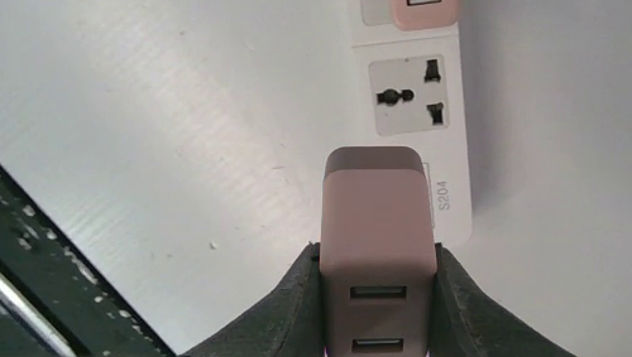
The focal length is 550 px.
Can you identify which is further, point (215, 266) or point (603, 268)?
point (215, 266)

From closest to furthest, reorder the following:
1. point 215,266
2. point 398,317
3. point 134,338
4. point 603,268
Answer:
point 398,317 → point 603,268 → point 215,266 → point 134,338

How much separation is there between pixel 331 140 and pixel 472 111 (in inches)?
2.93

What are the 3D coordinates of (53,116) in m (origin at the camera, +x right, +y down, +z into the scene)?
(-0.141, -0.033, 0.317)

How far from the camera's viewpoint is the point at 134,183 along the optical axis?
32.0 centimetres

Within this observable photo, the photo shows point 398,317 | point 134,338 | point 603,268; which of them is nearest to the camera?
point 398,317

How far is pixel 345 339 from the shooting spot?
0.127m

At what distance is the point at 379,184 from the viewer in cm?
13.3

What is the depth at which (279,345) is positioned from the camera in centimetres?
8.3

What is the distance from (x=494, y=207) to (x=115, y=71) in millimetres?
213

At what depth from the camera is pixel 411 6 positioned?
0.192 m

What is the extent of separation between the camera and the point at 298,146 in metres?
0.295

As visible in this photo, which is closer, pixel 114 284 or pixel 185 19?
pixel 185 19

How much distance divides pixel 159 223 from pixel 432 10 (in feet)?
0.674

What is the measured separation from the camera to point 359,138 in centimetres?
28.7

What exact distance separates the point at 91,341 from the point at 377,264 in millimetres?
298

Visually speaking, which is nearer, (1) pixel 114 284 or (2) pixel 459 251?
(2) pixel 459 251

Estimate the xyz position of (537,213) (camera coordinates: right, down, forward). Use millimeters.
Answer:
(119, 19, 280)

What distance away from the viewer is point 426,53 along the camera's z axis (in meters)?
0.238

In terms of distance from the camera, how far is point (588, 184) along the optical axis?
27.0 cm

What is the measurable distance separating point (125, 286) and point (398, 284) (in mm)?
265

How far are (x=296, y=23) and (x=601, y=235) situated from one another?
195 millimetres

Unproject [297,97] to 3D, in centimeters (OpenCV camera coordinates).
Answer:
(-0.8, -4.2, 28.7)
